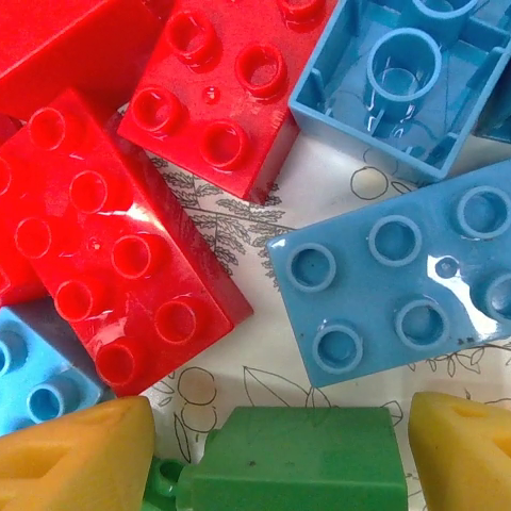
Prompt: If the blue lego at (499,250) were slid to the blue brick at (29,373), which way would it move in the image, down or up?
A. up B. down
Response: B

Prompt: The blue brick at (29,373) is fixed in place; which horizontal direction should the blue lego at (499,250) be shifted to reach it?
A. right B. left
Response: B

